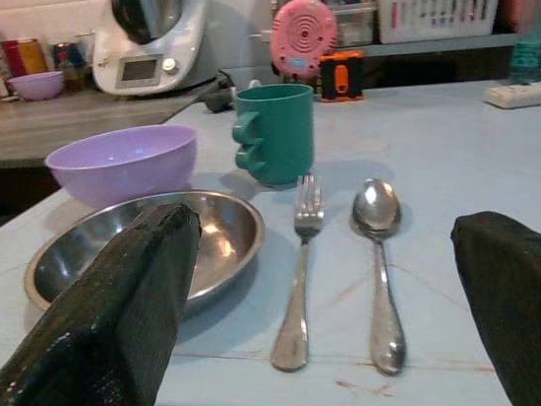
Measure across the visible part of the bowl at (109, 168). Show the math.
Actual span: about 12.4 cm
Edges: (57, 180), (196, 150)
Span in pixels = sqrt((196 - 57)^2 + (180 - 150)^2) = 142 px
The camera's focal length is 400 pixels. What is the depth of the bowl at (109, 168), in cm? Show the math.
Depth = focal length * actual span / span in pixels = 400 * 12.4 / 142 = 34.9 cm
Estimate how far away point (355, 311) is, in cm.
25.1
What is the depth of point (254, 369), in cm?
21.7
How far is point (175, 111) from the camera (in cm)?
80.4
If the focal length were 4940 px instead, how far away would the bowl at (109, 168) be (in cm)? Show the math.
Depth = focal length * actual span / span in pixels = 4940 * 12.4 / 142 = 431.4 cm
